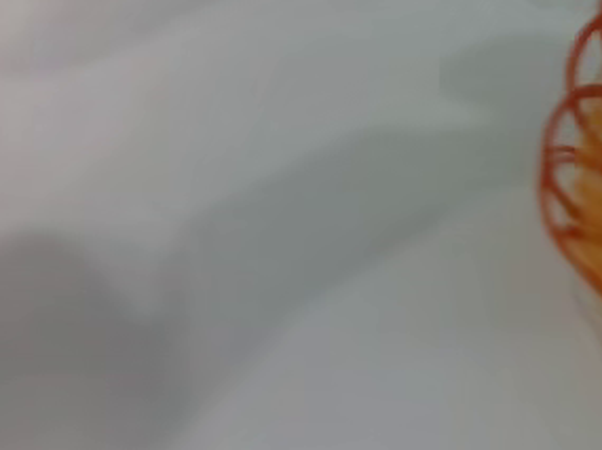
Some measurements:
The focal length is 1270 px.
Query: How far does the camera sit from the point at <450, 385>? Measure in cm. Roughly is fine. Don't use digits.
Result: Thirty-six centimetres.
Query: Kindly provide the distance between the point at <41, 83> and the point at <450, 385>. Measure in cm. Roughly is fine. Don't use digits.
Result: Twenty-seven centimetres.
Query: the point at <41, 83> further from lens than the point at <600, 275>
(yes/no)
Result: Yes.
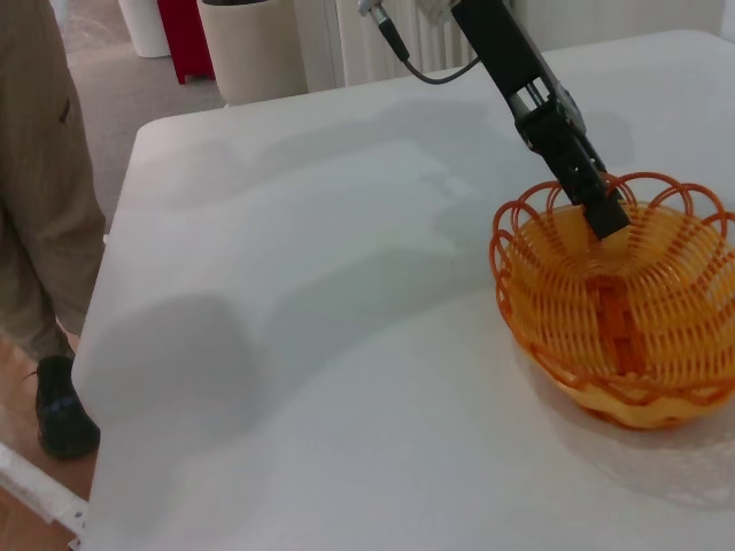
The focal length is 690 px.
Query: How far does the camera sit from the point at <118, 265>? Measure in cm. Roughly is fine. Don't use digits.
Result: Forty-eight centimetres.
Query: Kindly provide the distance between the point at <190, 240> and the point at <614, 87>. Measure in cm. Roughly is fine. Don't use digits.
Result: Forty centimetres.
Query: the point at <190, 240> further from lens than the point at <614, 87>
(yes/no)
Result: No.
